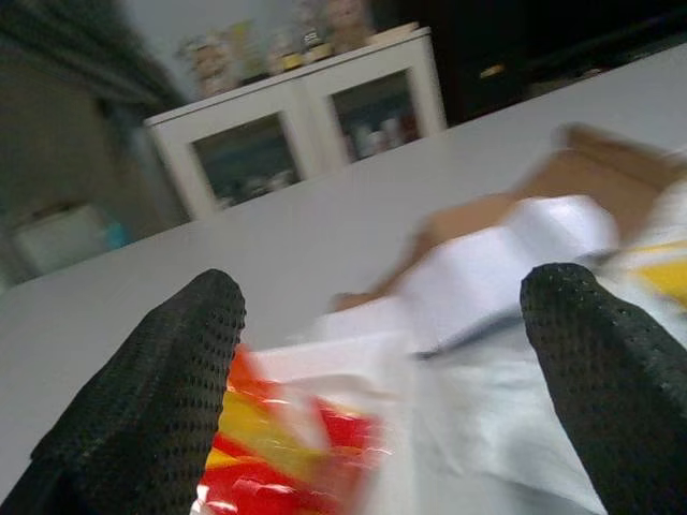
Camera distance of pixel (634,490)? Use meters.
0.065 meters
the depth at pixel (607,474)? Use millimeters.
72 millimeters
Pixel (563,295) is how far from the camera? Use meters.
0.086 meters
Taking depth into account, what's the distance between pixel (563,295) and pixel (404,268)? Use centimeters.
21.3 centimeters
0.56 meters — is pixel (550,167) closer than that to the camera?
Yep
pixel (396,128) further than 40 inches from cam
Yep
